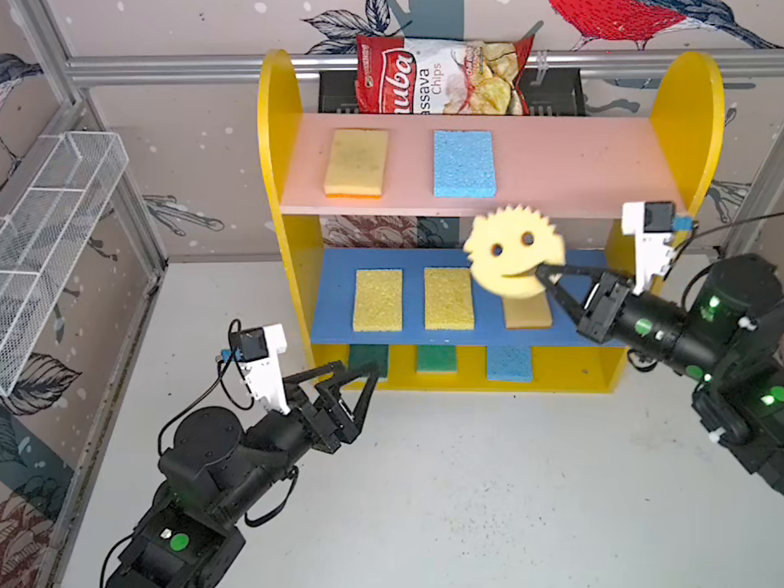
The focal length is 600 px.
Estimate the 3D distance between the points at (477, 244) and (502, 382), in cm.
42.3
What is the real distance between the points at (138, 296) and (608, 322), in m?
0.997
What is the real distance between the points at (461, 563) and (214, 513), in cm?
44.4
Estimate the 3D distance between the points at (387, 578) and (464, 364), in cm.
36.7
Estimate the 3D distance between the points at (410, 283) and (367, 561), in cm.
42.7
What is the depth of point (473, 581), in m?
0.838
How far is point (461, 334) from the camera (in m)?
0.921
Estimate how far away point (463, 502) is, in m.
0.907
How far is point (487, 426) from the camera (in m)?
0.985
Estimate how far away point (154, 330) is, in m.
1.135
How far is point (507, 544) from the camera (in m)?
0.869
